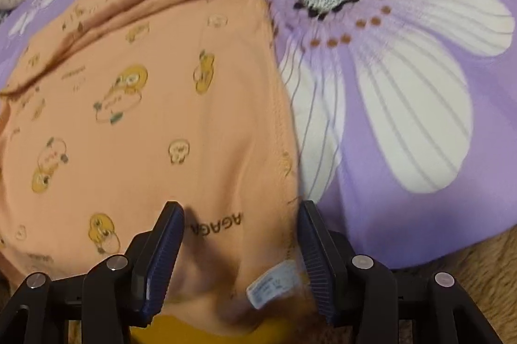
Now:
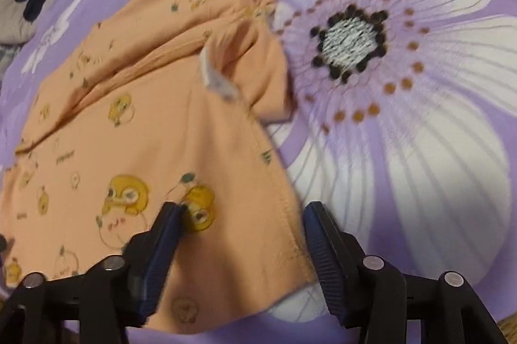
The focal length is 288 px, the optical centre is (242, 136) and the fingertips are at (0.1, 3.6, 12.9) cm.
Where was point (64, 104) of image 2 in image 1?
[57, 48]
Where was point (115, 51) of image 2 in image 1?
[112, 0]
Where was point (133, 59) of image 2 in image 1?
[130, 5]
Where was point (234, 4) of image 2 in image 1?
out of view
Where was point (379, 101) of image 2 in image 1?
[350, 33]
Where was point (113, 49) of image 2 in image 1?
out of view
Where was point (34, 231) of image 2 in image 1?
[14, 179]
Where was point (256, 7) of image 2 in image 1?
out of view
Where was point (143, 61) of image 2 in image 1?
[139, 7]
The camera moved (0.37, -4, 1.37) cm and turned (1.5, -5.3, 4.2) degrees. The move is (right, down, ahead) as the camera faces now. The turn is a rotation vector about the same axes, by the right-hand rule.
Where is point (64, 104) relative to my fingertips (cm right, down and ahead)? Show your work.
In image 1: (57, 48)
Lens distortion: too large to triangulate
Depth by eye ≈ 25.9 cm
Right of the camera ≈ -18.6 cm
Down from the camera ≈ -3.3 cm
Offset = (right, down, depth) - fingertips = (-18.6, -3.3, 25.9) - (0.1, 3.6, 12.9) = (-18.7, -6.9, 13.0) cm
Between the fingers? no
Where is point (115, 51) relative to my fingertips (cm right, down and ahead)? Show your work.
In image 1: (112, 0)
Lens distortion: too large to triangulate
Depth by eye ≈ 24.0 cm
Right of the camera ≈ -11.7 cm
Down from the camera ≈ -7.8 cm
Offset = (right, down, depth) - fingertips = (-11.7, -7.8, 24.0) - (0.1, 3.6, 12.9) = (-11.8, -11.4, 11.1) cm
Between the fingers? no
